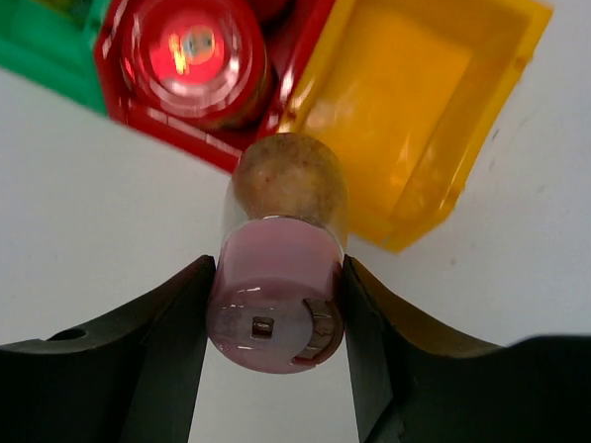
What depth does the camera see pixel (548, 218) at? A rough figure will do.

Around 0.32 meters.

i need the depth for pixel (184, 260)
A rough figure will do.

That's 0.34 meters.

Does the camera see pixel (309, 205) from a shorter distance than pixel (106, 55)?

Yes

